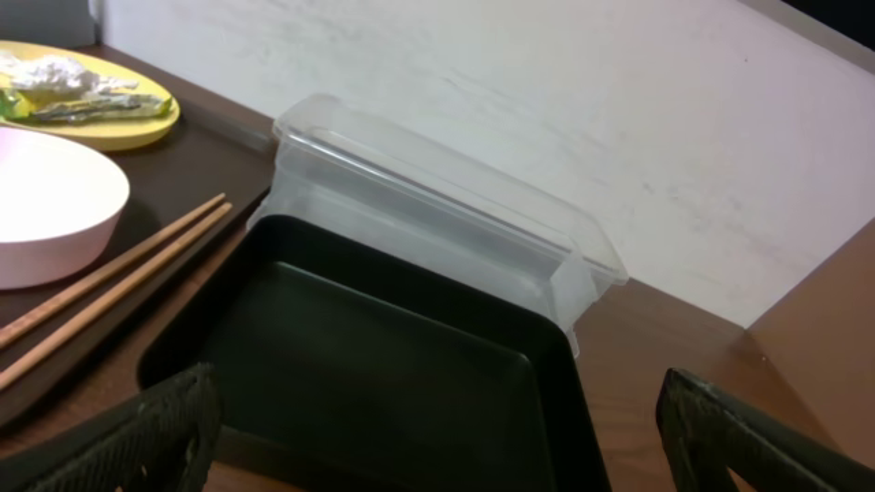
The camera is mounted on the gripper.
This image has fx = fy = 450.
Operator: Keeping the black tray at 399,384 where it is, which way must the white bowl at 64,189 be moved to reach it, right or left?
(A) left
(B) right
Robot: B
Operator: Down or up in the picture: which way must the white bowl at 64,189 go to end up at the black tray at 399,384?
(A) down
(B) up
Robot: A
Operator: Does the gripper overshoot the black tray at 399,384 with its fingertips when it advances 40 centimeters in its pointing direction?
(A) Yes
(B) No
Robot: A
